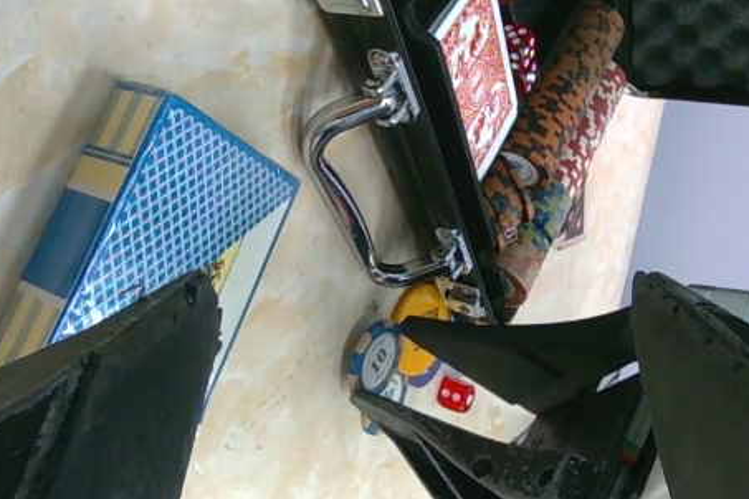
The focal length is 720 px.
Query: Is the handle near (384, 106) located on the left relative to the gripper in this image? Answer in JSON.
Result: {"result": true}
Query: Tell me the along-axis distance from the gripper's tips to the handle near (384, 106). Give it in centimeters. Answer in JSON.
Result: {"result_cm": 11}
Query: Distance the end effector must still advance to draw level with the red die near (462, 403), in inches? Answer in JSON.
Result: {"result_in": 4}
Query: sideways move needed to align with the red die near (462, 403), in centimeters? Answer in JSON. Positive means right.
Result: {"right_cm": 2}
